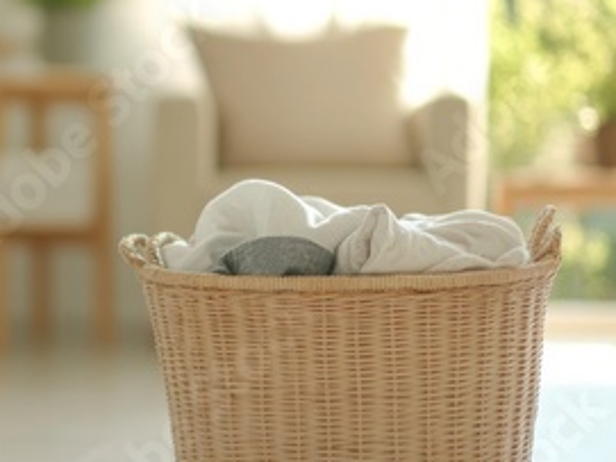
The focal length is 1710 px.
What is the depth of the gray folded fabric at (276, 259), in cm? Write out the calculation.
Edge pixels: (219, 258), (335, 258)
Actual size ≈ 13.1 cm
Apparent size = 335 - 219 = 116 px
Distance from the camera = focal length * actual size / apparent size = 1710 * 13.1 / 116 = 193.1 cm
